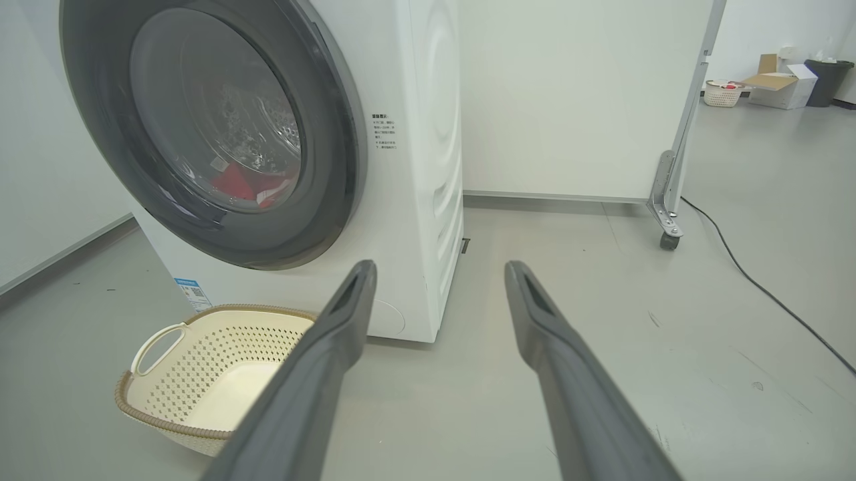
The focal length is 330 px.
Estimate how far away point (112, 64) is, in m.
0.434
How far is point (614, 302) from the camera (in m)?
0.665
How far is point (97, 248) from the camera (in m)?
1.081
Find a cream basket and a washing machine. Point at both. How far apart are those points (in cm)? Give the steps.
Cream basket: pixel (191, 396), depth: about 53.9 cm
Washing machine: pixel (322, 75), depth: about 35.0 cm
Difference across the image: about 51.8 cm
Depth difference = 53.9 - 35.0 = 18.9 cm
Straight-line distance = sqrt(difference across the image^2 + depth difference^2) = sqrt(51.8^2 + 18.9^2) = 55.1 cm
